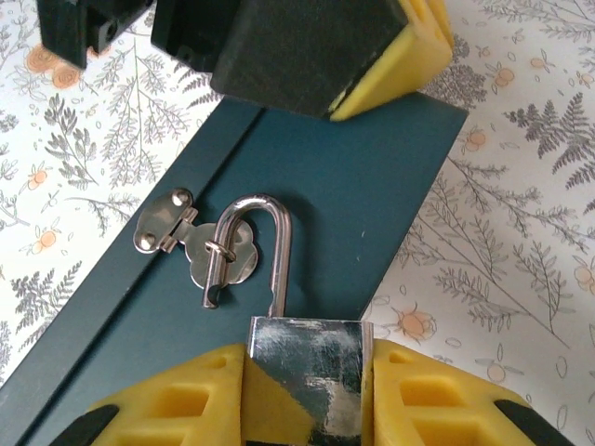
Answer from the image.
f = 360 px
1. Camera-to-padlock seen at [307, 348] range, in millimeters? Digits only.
79
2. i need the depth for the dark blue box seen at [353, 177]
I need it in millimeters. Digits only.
112
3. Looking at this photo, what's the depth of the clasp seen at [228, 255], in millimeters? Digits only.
102
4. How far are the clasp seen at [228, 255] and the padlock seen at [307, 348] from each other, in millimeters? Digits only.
37
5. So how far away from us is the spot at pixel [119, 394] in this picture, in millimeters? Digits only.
67
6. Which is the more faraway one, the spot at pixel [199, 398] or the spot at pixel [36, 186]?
spot at pixel [36, 186]
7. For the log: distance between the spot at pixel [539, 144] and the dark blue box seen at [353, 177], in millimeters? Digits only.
196
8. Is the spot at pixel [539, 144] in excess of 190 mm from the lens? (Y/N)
Y
